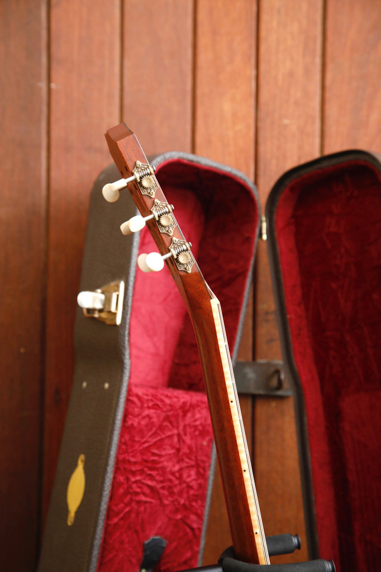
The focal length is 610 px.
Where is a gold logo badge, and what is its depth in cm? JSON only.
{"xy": [75, 490], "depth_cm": 68.6}
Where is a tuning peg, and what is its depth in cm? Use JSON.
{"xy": [137, 175], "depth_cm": 55.3}
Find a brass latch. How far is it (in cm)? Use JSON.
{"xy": [103, 303], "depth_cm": 69.5}
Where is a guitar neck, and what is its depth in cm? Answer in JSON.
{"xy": [209, 354], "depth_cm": 56.8}
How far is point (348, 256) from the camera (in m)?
0.76
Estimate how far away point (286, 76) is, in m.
0.89
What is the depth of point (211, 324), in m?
0.56
